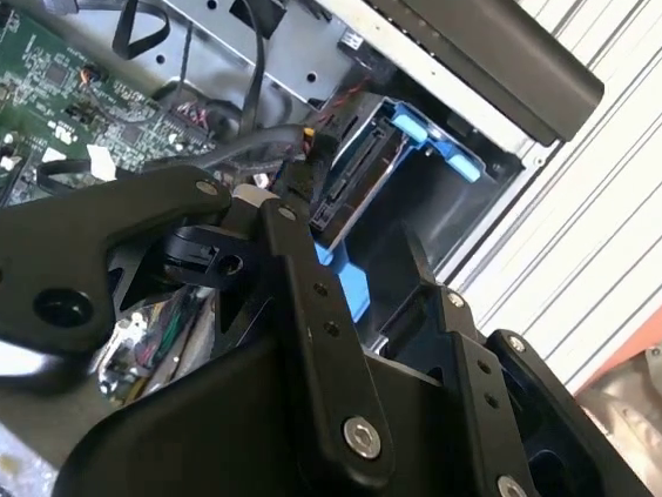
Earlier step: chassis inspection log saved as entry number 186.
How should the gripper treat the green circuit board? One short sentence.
Avoid pressing on its components, and hold it only by the edges if it must be moved.
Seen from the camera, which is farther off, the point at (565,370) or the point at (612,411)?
The point at (612,411).
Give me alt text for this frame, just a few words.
Black gripper over an open computer chassis
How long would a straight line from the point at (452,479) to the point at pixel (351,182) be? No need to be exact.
6 in.
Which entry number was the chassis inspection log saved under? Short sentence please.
The inspection log was saved as entry number 186.
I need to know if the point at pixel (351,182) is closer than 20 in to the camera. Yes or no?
Yes.
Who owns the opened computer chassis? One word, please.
Unknown
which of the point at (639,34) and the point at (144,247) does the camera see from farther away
The point at (639,34).
